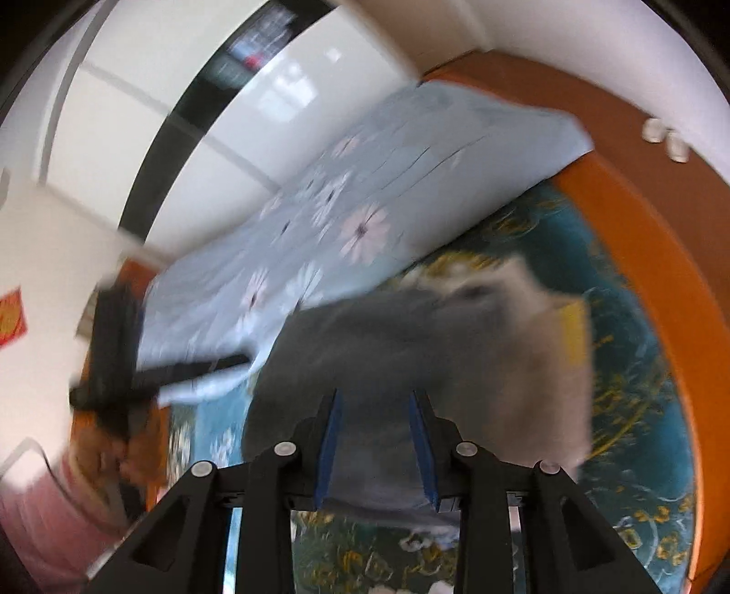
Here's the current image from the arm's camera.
**Which object, the spot at pixel (x=394, y=140) or the spot at pixel (x=376, y=128), has more distance to the camera? Reply in plain English.**
The spot at pixel (x=376, y=128) is the more distant one.

**farther from camera: the spot at pixel (x=485, y=485) or the spot at pixel (x=434, y=428)? Reply in plain English.**
The spot at pixel (x=434, y=428) is further away.

**Does the spot at pixel (x=600, y=210) sit beyond the 620 mm mark from the camera? True or false?**
False.

**I'd like to know how much farther the spot at pixel (x=220, y=398) is than the spot at pixel (x=372, y=193) from where the camera is. Roughly is fine. Reply in plain English.**
About 210 mm.

**What's the as-the-crow-flies distance from the spot at pixel (x=376, y=128) to the spot at pixel (x=600, y=210)? Roughly is fine. Reply in plain English.**
Roughly 844 mm.

